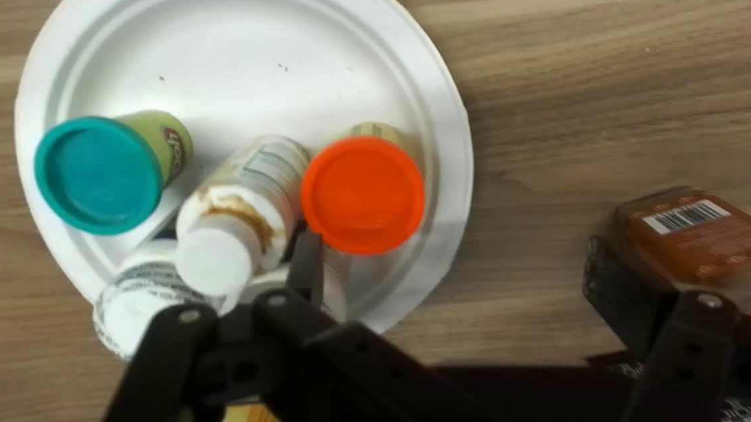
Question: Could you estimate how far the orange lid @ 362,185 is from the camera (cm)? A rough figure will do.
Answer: 20 cm.

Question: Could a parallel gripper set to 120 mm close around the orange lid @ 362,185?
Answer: Yes.

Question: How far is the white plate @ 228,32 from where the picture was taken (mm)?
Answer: 227 mm.

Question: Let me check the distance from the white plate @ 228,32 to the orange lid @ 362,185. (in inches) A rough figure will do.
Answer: 4 in.

